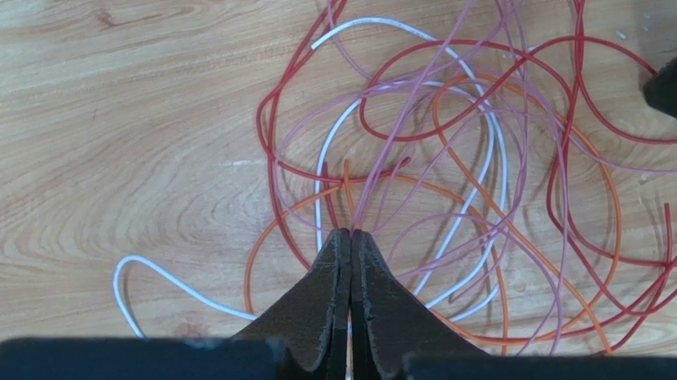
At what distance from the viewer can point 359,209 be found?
0.762 ft

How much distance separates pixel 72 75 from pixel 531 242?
21.3cm

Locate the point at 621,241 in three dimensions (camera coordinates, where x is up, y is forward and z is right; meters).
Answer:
(-0.023, 0.234, 0.128)

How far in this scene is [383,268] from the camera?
0.114 metres

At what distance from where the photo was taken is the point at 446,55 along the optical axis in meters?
0.228

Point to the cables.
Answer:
[461,127]

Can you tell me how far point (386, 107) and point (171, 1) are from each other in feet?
0.336

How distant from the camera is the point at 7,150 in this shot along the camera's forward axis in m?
0.230

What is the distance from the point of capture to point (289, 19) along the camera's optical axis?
0.742 ft

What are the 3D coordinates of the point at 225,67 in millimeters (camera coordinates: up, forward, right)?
(53, 228, -49)

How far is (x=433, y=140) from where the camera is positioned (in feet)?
0.756

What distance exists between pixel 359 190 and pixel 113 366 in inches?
7.91

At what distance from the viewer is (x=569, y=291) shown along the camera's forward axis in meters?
0.236

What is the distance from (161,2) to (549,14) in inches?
6.60

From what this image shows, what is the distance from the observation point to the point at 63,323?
236 millimetres
